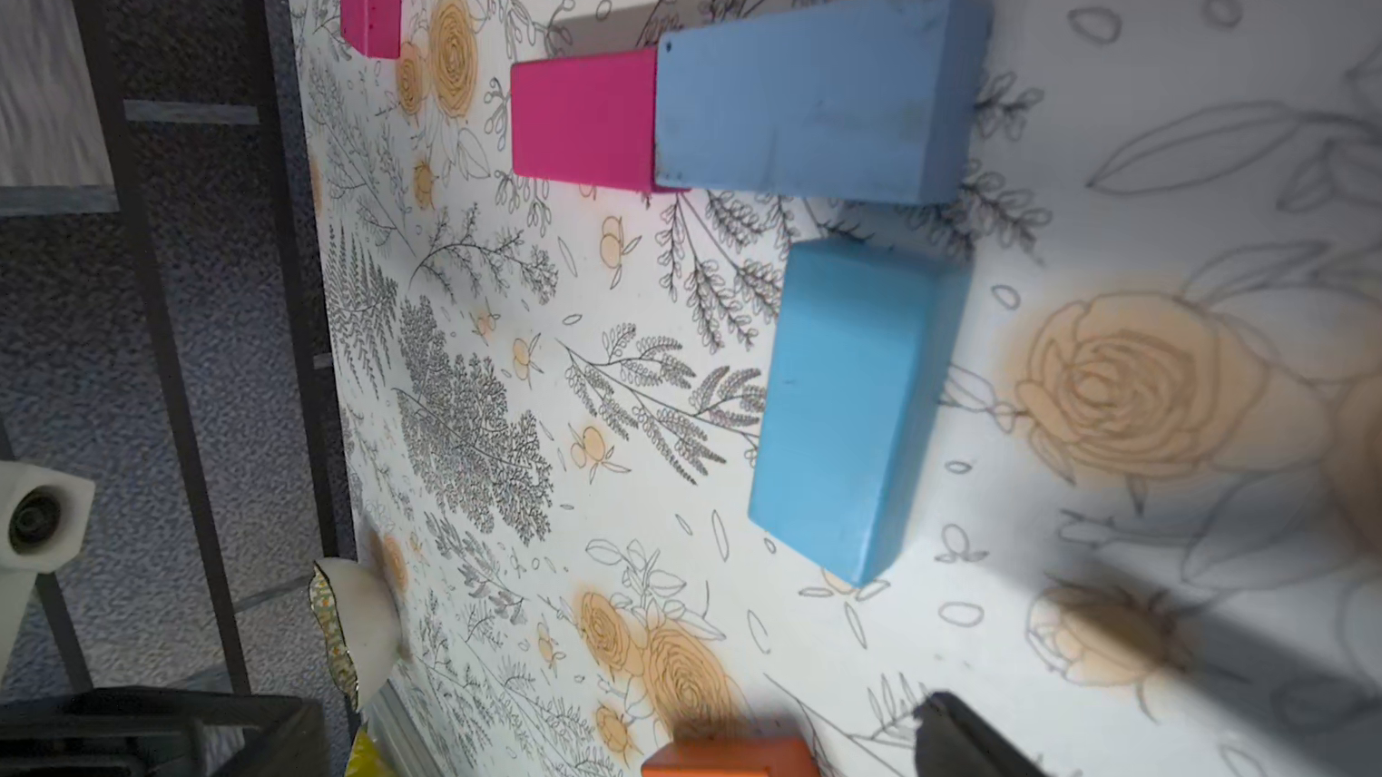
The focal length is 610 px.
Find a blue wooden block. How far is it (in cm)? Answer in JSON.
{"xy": [822, 100], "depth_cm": 10.8}
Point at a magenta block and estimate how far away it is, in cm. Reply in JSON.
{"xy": [581, 100], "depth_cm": 15.6}
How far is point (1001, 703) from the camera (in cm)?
11.8
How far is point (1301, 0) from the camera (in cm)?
7.4
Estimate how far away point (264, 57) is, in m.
0.411
